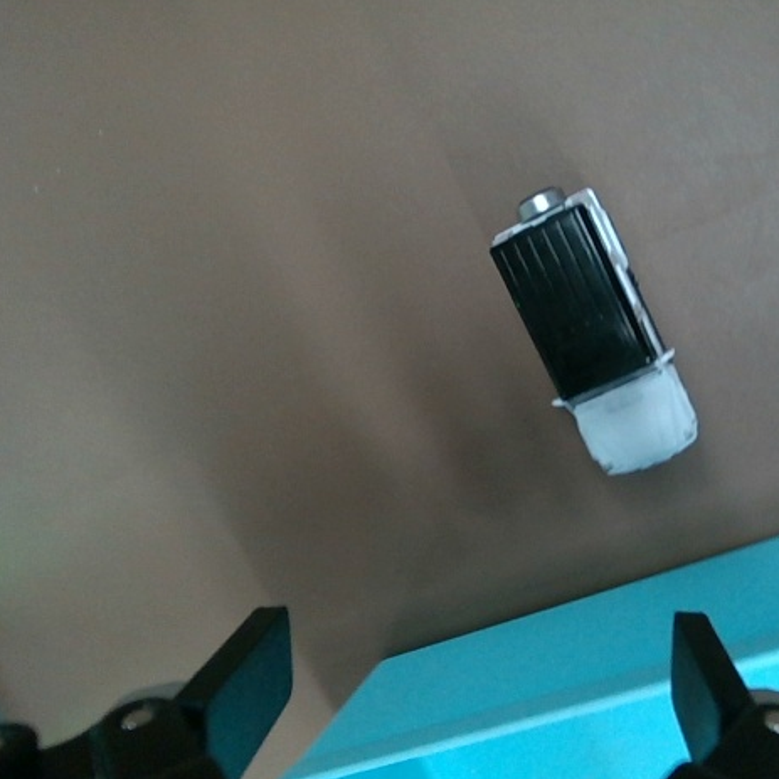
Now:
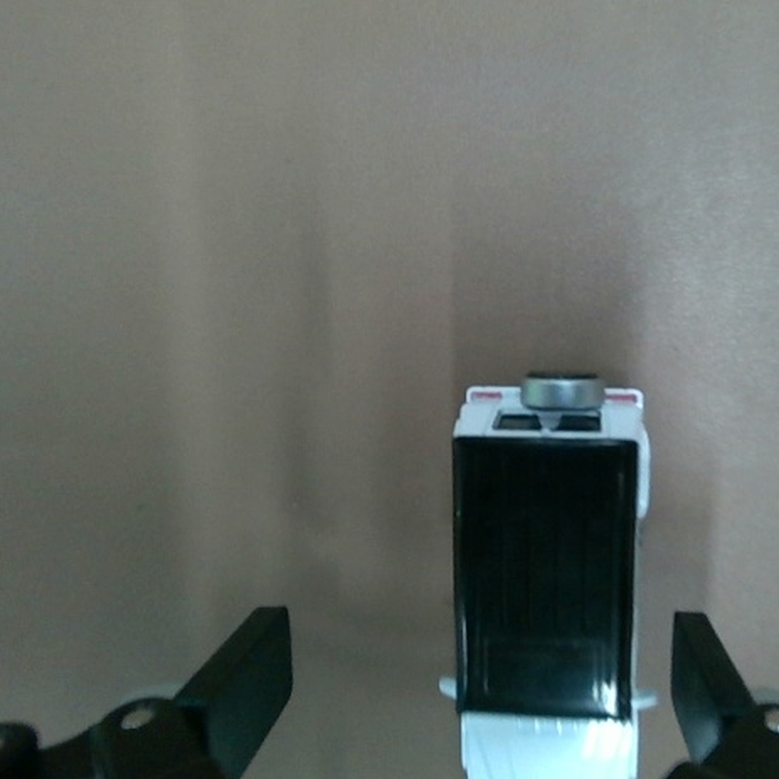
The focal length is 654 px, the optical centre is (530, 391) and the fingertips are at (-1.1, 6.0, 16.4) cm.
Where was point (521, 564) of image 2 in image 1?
[555, 302]
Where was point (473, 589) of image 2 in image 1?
[539, 330]
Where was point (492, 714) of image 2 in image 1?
[583, 396]
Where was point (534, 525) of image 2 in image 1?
[551, 276]
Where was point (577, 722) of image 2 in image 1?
[631, 377]
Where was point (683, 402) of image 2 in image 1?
[623, 190]
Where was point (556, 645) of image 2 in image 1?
[594, 335]
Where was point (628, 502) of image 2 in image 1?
[594, 235]
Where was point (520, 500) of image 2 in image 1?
[538, 266]
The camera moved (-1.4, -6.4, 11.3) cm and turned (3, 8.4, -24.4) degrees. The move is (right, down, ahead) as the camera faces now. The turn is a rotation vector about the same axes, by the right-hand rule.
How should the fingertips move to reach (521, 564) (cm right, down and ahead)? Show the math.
In image 1: (555, 302)
Lens distortion: small
Corrected for the turn = (555, 302) rotated by (-3, -8.4, 24.4) degrees = (489, 334)
Shift in y = 334 − 564 = -230 px
Pixels from centre = 334 − 391 = -57 px
Depth = (focal length × move down − pixels from centre × move ahead) ÷ shift = (654 × (-6.4) − (-57) × 11.3) ÷ (-230) = (-4185.6 − (-644.1)) ÷ (-230) = -3541.5 ÷ (-230) = 15.4 cm
Right of the camera = (x − centre x) × depth ÷ focal length = (521 − 530) × 15.4 ÷ 654 = -0.2 cm
Down from the camera = (y − centre y) × depth ÷ focal length = (564 − 391) × 15.4 ÷ 654 = 4.1 cm
Offset = (right, down, depth) − fingertips = (-0.2, 4.1, 15.4) − (-1.1, 6.0, 16.4) = (0.9, -1.9, -1.0) cm
Between the fingers? no
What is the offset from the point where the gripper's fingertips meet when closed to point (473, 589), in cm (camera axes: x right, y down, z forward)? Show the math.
In image 1: (539, 330)
Lens distortion: small
Corrected for the turn = (539, 330) rotated by (-3, -8.4, 24.4) degrees = (463, 352)
Shift in y = 352 − 589 = -237 px
Pixels from centre = 352 − 391 = -39 px
Depth = (focal length × move down − pixels from centre × move ahead) ÷ shift = (654 × (-6.4) − (-39) × 11.3) ÷ (-237) = (-4185.6 − (-440.7)) ÷ (-237) = -3744.9 ÷ (-237) = 15.8 cm
Right of the camera = (x − centre x) × depth ÷ focal length = (473 − 530) × 15.8 ÷ 654 = -1.4 cm
Down from the camera = (y − centre y) × depth ÷ focal length = (589 − 391) × 15.8 ÷ 654 = 4.8 cm
Offset = (right, down, depth) − fingertips = (-1.4, 4.8, 15.8) − (-1.1, 6.0, 16.4) = (-0.3, -1.2, -0.6) cm
Between the fingers? maybe
